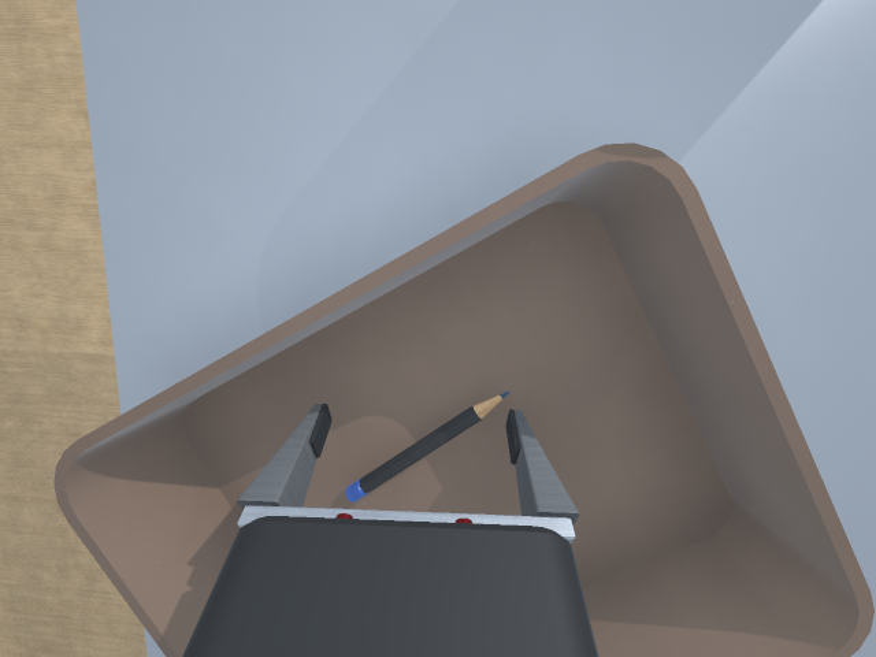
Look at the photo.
By how much, and which way, is the bin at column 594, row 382 off to the side of the gripper?
Options: right: 73 mm | left: 73 mm
right: 73 mm
distance from fingertips to the pencil?
15 mm
Is the spot at column 215, row 345 on the gripper's right or left side?
Options: left | right
left
What is the fingertip distance to the spot at column 418, row 65?
Options: 75 mm | 23 mm | 41 mm | 137 mm
137 mm
Estimate the straight-line distance from the gripper tips to the spot at column 281, row 212.
Options: 59 mm | 102 mm
102 mm
